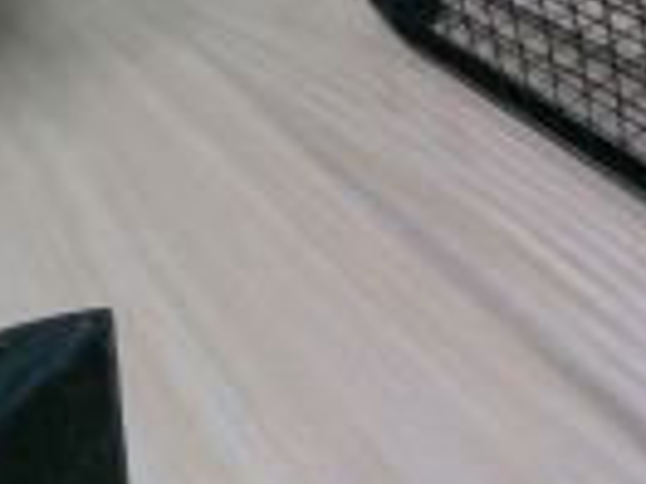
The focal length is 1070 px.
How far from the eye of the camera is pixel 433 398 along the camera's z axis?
240mm

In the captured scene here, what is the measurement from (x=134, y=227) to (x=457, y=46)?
11.1cm

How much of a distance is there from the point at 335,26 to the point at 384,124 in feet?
0.221

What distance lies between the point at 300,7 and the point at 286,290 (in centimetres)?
15.1

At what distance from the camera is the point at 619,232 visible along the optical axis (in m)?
0.258

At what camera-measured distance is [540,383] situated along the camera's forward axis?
0.232m

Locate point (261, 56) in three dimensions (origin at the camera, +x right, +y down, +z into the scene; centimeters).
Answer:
(-1.9, -6.4, 37.9)

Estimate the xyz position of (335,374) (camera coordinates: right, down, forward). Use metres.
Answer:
(0.004, 0.031, 0.256)

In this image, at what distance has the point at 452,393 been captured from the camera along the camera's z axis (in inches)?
9.42

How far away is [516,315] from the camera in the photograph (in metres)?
0.250

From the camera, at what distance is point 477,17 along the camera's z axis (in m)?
0.351

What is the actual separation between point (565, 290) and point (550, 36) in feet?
0.360

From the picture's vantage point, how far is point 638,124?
0.283 meters

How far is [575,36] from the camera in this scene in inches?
12.75

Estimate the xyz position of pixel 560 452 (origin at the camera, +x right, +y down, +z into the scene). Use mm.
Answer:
(50, 44, 217)

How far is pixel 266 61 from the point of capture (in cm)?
37.6

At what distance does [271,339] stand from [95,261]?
0.074m

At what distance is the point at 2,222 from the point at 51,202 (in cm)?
1.6
